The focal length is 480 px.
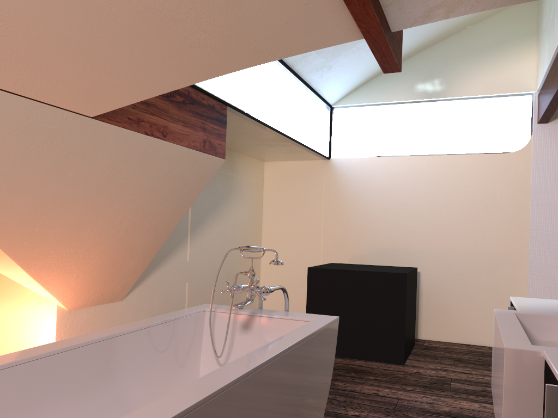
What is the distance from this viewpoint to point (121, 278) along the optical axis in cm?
324

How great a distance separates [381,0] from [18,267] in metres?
2.14

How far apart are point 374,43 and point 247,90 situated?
1355 mm

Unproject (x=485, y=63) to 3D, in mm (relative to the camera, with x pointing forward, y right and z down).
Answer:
(4892, 2095, -1672)

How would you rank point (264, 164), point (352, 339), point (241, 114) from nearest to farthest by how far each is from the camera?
point (241, 114)
point (352, 339)
point (264, 164)

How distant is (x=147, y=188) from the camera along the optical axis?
2738 mm

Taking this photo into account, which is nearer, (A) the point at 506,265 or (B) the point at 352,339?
(B) the point at 352,339

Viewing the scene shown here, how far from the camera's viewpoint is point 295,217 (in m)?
5.57

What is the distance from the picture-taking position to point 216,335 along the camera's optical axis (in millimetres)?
2608

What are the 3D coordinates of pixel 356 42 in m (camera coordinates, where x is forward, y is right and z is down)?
(4.39, 0.71, -1.69)

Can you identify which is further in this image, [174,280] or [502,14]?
[502,14]

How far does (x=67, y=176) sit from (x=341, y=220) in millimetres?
3576

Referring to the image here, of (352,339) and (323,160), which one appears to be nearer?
(352,339)

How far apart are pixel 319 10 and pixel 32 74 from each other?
1161 mm

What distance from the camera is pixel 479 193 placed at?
484 centimetres

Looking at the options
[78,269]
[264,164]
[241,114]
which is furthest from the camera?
[264,164]

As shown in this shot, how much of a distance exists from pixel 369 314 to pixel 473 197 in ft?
5.71

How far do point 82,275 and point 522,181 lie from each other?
160 inches

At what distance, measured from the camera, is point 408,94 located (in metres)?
5.16

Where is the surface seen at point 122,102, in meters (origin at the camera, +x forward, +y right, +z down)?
(2.07, -0.67, -0.54)

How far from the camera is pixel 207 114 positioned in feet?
9.73

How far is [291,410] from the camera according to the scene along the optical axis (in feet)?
6.32

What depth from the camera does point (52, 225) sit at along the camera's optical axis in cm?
234
